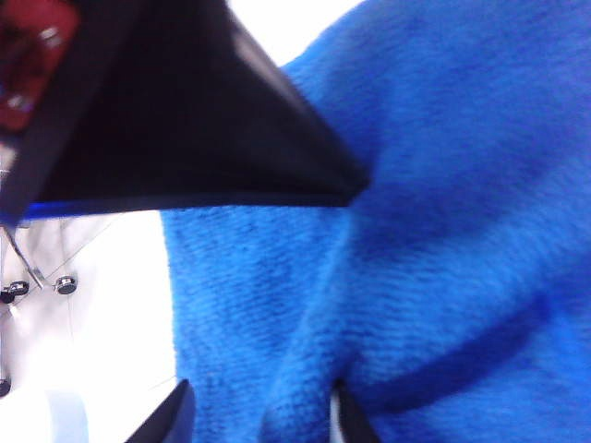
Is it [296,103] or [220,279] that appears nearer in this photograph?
[296,103]

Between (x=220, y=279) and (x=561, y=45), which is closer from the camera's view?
(x=561, y=45)

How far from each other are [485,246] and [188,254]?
0.08m

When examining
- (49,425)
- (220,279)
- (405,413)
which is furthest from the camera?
(49,425)

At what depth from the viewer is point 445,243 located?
10.1 centimetres

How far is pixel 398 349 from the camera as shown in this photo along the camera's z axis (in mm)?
97

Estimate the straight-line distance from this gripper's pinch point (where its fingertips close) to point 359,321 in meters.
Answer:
0.03

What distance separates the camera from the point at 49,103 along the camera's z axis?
59mm

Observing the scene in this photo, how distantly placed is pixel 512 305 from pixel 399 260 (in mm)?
26

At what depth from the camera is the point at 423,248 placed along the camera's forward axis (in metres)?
0.10

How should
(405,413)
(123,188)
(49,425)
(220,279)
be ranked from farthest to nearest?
(49,425) → (220,279) → (405,413) → (123,188)

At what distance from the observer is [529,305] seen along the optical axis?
95mm

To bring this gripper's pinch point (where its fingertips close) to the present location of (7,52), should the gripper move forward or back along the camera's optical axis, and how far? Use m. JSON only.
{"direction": "back", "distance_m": 0.042}

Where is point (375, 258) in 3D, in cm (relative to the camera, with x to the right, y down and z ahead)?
(1.9, 1.0, 10.5)

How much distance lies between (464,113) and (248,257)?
0.229 feet

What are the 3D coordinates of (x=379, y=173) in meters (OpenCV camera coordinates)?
(0.021, -0.013, 0.112)

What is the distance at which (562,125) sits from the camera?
9.9 cm

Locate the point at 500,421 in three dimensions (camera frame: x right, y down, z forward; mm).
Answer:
(45, 46, 96)

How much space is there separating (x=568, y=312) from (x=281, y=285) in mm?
70

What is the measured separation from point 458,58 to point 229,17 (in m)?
0.07

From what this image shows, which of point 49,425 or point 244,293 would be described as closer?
point 244,293

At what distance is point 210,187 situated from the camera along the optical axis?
9.0 centimetres

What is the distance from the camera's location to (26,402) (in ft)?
0.76

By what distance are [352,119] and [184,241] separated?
0.209 ft

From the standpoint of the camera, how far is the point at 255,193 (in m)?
0.10

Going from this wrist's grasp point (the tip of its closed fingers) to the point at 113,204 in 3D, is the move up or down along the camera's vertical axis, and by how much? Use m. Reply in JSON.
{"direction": "up", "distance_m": 0.040}

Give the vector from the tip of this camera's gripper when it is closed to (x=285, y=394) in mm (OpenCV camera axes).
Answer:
(5, 5, 6)
